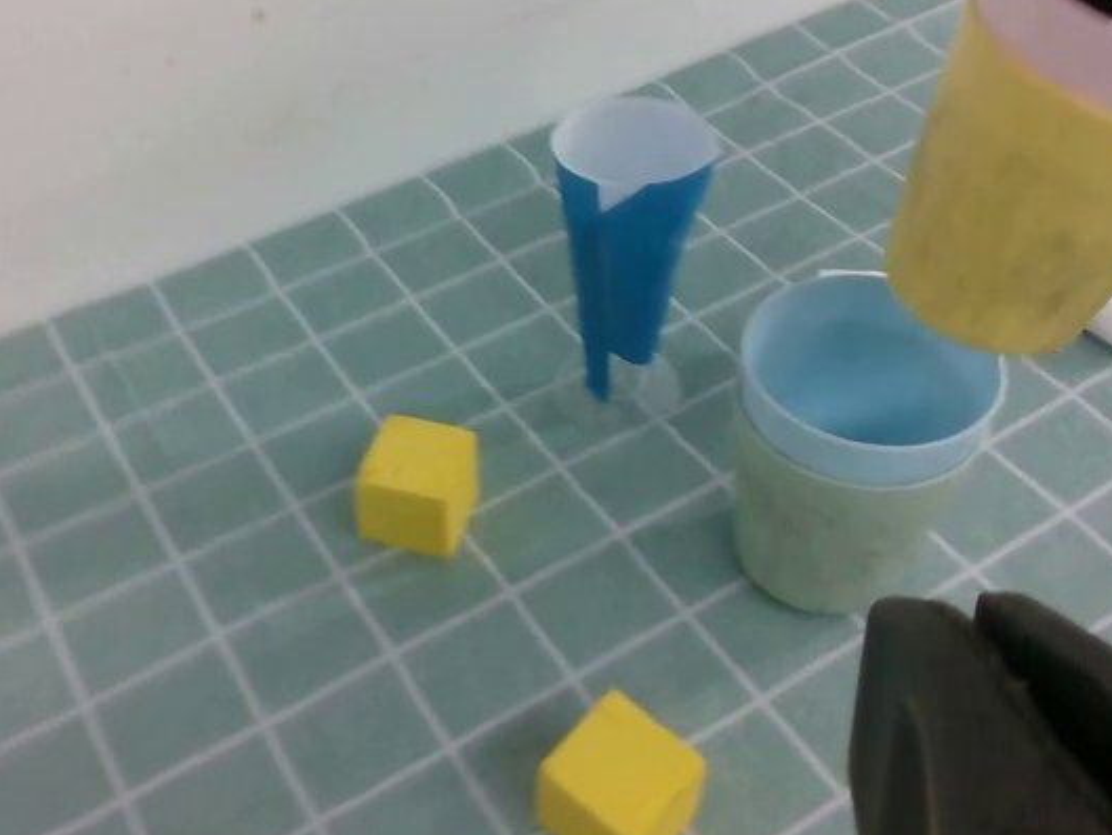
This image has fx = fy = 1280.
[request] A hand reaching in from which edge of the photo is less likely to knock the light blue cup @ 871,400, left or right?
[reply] left
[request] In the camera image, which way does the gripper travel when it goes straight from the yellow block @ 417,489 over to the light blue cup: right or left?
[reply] right
